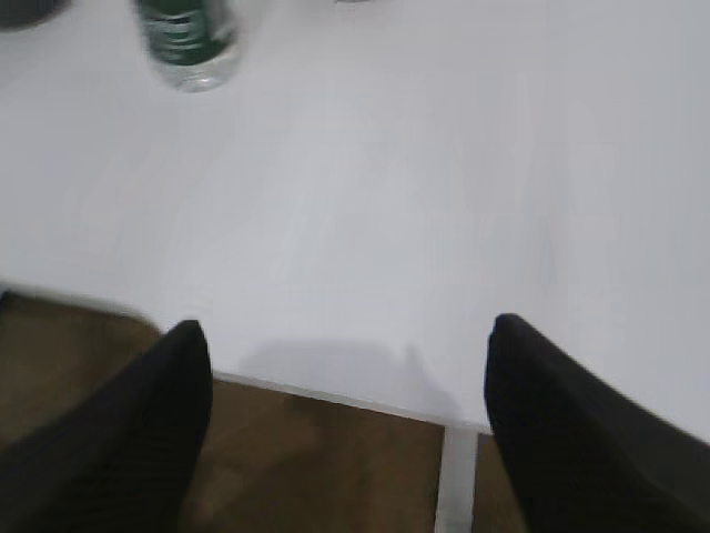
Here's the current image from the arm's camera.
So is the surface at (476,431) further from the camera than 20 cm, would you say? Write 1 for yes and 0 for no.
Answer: 1
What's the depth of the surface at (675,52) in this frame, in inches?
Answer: 15.3 in
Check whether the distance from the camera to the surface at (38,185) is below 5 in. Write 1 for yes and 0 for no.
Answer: 0
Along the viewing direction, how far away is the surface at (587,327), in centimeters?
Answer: 29.1 cm
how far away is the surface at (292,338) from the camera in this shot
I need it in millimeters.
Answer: 287 mm
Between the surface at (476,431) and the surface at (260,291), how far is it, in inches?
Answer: 5.3 in
